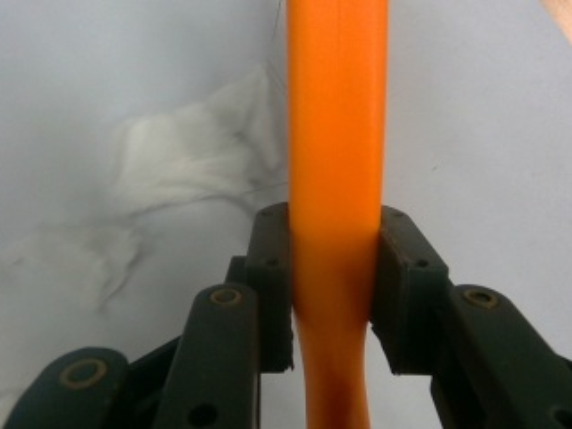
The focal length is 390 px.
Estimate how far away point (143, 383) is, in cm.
6.4
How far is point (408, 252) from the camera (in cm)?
8.0
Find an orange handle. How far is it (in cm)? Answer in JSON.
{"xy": [335, 27], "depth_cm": 7.7}
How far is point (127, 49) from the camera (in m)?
0.156
